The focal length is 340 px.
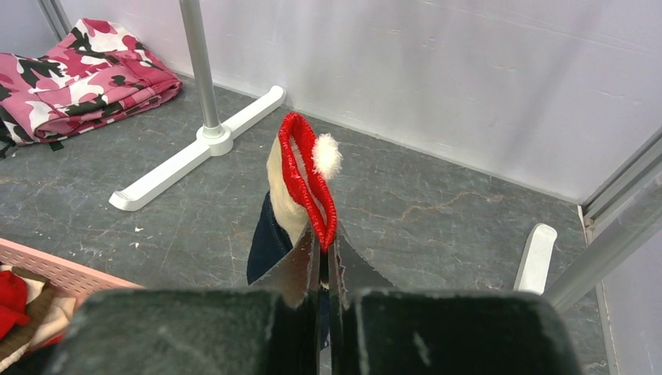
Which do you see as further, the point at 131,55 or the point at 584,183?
the point at 131,55

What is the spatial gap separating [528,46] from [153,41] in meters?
0.731

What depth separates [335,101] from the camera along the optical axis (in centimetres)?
65.3

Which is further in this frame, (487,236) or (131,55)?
(131,55)

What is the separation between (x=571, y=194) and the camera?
23.03 inches

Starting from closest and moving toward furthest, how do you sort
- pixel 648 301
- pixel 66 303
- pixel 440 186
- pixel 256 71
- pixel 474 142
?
1. pixel 66 303
2. pixel 648 301
3. pixel 440 186
4. pixel 474 142
5. pixel 256 71

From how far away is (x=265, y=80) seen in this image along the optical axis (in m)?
0.687

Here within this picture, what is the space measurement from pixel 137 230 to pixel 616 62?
26.76 inches

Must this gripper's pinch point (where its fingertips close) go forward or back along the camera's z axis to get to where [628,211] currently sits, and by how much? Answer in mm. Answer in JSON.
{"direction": "forward", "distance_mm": 98}

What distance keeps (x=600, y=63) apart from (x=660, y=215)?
32.6cm

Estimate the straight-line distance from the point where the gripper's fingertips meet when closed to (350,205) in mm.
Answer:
368

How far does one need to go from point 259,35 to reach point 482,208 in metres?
0.500

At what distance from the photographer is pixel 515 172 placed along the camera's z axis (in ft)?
1.970

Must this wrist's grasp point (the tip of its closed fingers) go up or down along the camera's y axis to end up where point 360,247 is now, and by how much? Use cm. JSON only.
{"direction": "down", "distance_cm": 6.4}

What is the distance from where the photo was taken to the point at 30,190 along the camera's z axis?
0.482 meters

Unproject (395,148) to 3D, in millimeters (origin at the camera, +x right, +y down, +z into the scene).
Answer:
(121, -74, 619)

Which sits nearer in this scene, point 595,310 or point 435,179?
point 595,310

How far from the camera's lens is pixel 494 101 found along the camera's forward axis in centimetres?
54.0

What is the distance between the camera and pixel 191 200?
19.51 inches

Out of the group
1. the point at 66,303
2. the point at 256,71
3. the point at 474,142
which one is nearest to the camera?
the point at 66,303

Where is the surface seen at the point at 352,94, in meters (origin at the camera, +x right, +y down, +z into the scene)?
(0.044, -0.175, 0.631)

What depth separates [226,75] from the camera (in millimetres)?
715

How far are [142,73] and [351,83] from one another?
0.404 m

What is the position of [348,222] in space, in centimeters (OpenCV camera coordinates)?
(2.8, 4.9, 49.4)

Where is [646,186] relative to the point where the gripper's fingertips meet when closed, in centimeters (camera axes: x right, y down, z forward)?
(22.4, -1.8, 8.4)

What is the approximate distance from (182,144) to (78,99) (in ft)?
0.673

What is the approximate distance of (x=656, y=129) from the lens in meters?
0.478
